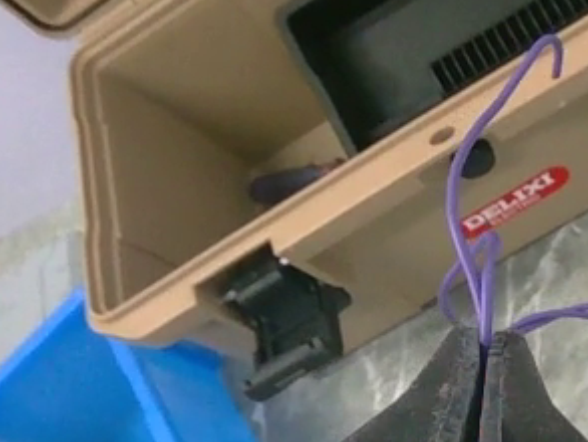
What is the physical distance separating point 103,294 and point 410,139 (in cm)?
19.7

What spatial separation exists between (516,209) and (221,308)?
18.0cm

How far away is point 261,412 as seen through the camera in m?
0.643

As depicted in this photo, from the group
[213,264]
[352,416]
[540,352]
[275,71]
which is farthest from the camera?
[275,71]

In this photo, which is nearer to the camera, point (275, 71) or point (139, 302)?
point (139, 302)

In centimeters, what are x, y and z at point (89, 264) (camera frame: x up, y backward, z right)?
(-2.5, -53.2, -11.0)

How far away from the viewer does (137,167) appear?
606mm

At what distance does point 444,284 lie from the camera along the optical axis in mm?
564

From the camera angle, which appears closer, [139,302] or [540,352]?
[139,302]

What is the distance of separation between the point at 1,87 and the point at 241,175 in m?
0.209

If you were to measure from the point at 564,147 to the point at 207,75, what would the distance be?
11.21 inches

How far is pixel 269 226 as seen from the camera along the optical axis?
46.3 centimetres

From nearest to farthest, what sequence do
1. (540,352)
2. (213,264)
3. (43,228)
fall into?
(213,264), (540,352), (43,228)

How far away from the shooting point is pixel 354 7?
0.611 meters

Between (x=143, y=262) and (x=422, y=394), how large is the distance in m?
0.458

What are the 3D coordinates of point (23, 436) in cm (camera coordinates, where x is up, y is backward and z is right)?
(-15.3, -67.8, -18.4)

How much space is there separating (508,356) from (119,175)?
0.485m

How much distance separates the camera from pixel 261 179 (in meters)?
0.704

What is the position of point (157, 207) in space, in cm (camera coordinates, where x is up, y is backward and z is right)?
(0.8, -59.5, -8.2)

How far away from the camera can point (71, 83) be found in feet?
2.040

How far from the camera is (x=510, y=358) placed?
0.121 metres

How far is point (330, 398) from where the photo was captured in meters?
0.612

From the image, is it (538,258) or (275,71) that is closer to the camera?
(538,258)
